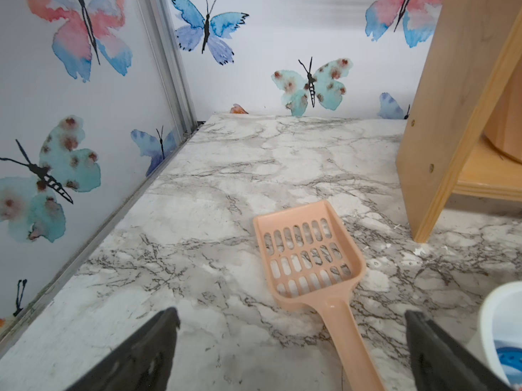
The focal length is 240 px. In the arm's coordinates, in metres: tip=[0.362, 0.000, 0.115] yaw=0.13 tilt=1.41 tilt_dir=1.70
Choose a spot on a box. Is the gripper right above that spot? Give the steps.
Box: at (520, 294)
Spot straight below the gripper: below the picture
Offset right in the picture: about 0.145 m
Offset up in the picture: about 0.036 m
Picture right, in the arm's axes = (cos(yaw), sin(yaw)) = (cos(0.13), sin(0.13)) = (0.992, 0.130)
Picture up, in the arm's axes = (-sin(yaw), cos(yaw)) = (-0.130, 0.992)
Move = offset right * picture right + offset up * picture up = 0.145 * (0.992, 0.130) + 0.036 * (-0.130, 0.992) = (0.139, 0.055) m
Goal = tip + move = (0.362, 0.000) + (0.139, 0.055) = (0.501, 0.055) m
Length of the move = sqrt(0.139^2 + 0.055^2) = 0.149 m
Lined up (within 0.02 m)? 0.149 >= 0.02, so no
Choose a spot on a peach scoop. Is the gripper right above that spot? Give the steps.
Peach scoop: at (307, 257)
Spot straight below the gripper: below the picture
Offset right in the picture: about 0.020 m
Offset up in the picture: about 0.109 m
Picture right, in the arm's axes = (cos(yaw), sin(yaw)) = (cos(0.13), sin(0.13)) = (0.992, 0.130)
Picture up, in the arm's axes = (-sin(yaw), cos(yaw)) = (-0.130, 0.992)
Move = offset right * picture right + offset up * picture up = 0.020 * (0.992, 0.130) + 0.109 * (-0.130, 0.992) = (0.006, 0.111) m
Goal = tip + move = (0.362, 0.000) + (0.006, 0.111) = (0.368, 0.111) m
Length of the move = sqrt(0.006^2 + 0.111^2) = 0.111 m
Lined up (within 0.02 m)? 0.111 >= 0.02, so no
